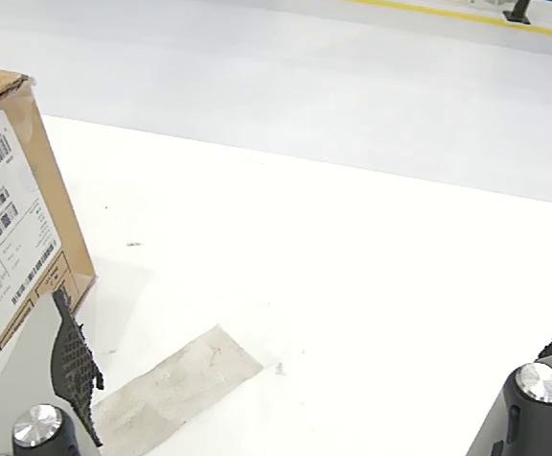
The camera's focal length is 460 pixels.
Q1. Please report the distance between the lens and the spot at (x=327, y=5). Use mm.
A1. 2440mm

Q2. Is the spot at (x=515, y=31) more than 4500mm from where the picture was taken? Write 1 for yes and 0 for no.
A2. 0

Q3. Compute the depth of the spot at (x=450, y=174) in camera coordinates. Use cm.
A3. 152.8cm

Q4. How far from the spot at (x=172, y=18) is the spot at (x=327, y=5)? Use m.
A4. 0.801m

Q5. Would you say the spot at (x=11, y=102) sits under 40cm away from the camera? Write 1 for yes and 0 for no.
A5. 1

